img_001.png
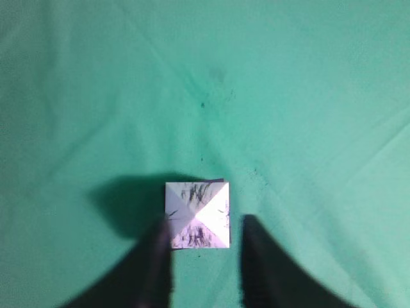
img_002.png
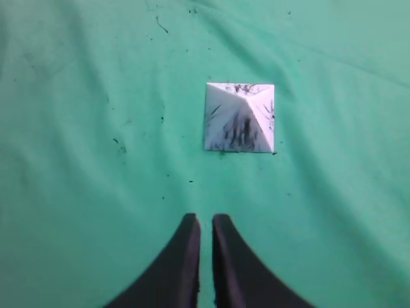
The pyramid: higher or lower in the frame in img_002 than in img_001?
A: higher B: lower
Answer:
A
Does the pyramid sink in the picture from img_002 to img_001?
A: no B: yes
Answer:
B
